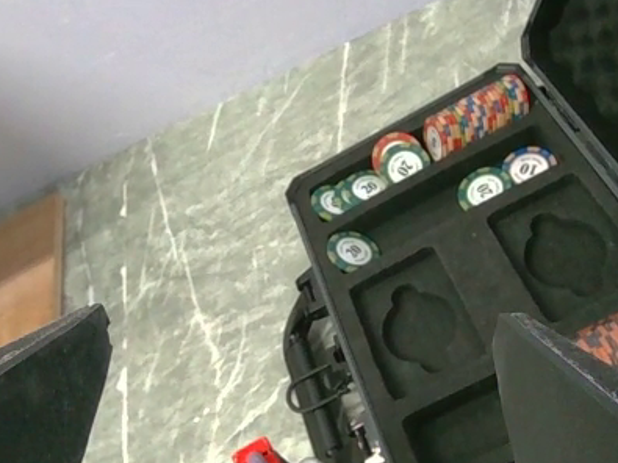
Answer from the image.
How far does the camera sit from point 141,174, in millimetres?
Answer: 729 mm
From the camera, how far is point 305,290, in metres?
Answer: 0.505 m
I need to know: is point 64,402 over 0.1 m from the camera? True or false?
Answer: True
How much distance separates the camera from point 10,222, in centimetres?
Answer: 77.4 cm
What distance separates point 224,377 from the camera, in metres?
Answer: 0.552 m
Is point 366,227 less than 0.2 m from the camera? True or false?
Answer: False
